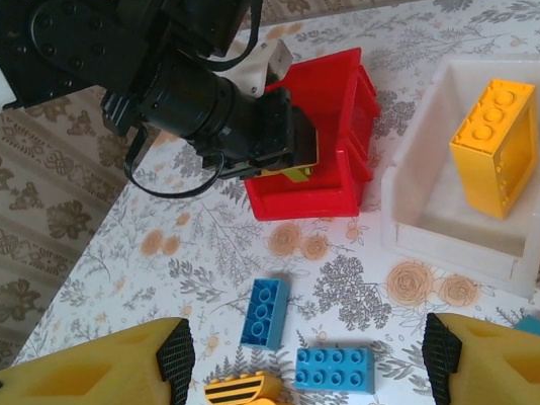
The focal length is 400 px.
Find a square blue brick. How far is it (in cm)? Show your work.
Position in the image: (324, 369)
Endpoints: (296, 371), (373, 371)
Size in pixels = 373 - 296 = 77 px
Real size ≈ 6.3 cm
Depth = focal length · real size / size in pixels = 400 · 6.3 / 77 = 32.7 cm
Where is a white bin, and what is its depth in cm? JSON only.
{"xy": [420, 215], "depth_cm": 36.9}
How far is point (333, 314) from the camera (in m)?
0.36
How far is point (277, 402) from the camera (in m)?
0.32
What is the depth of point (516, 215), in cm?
33.0
